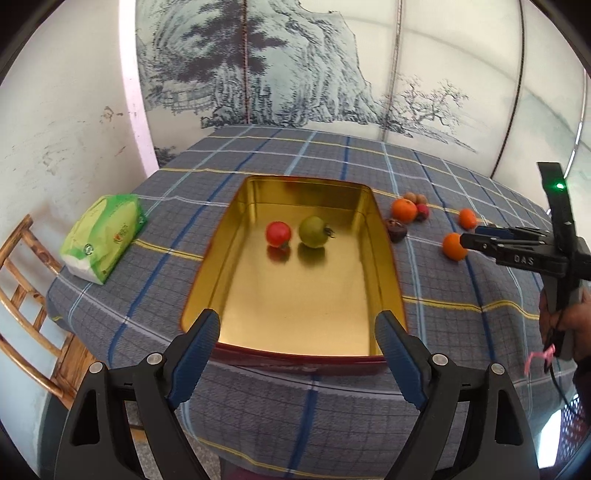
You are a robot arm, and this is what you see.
Turning the picture 90 degrees clockwise into portrait, which half would hold the green packet at pixel (107, 227), the top or bottom? Answer in JSON.
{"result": "top"}
Would the dark purple-brown fruit at pixel (397, 229) appear on the left or right if this photo were shown unmirrored? Answer in JSON.
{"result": "right"}
If this shot were displayed mirrored, like a selfie preview, is the red tomato at pixel (277, 232) on the right or left of the green packet at pixel (107, 227)? Answer in JSON.
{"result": "left"}
